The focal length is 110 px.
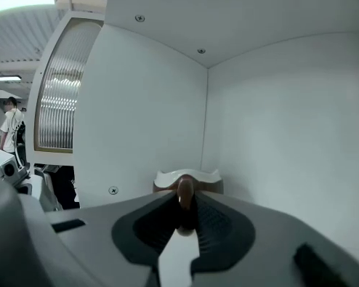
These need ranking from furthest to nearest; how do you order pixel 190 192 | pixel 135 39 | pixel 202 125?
pixel 202 125
pixel 135 39
pixel 190 192

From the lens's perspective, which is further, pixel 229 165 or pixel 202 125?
pixel 202 125

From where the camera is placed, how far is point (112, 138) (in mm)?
149

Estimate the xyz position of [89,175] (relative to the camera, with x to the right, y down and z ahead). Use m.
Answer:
(-0.133, 0.049, 0.136)

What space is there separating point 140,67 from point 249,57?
198mm

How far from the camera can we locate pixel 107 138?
0.476 ft

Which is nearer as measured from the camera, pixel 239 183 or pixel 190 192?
pixel 190 192

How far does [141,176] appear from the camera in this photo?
182 mm

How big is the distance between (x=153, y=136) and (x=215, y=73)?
199 millimetres

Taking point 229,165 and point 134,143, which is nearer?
point 134,143

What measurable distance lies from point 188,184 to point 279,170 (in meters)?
0.137

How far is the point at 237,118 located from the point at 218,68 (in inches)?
5.03

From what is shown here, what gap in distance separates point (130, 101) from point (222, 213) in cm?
17.9

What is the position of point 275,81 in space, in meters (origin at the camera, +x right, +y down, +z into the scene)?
(0.149, -0.094, 0.118)

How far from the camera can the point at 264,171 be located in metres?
0.144

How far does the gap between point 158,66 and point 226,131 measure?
0.586 ft

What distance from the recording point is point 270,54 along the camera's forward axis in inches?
4.50

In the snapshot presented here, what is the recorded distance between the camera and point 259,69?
0.445 ft

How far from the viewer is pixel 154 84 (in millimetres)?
172

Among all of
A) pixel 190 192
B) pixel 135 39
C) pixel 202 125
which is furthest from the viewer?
pixel 202 125

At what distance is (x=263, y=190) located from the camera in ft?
0.469

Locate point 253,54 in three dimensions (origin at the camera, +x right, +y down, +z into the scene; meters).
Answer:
(0.135, -0.161, 0.137)

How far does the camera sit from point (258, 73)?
0.138 meters
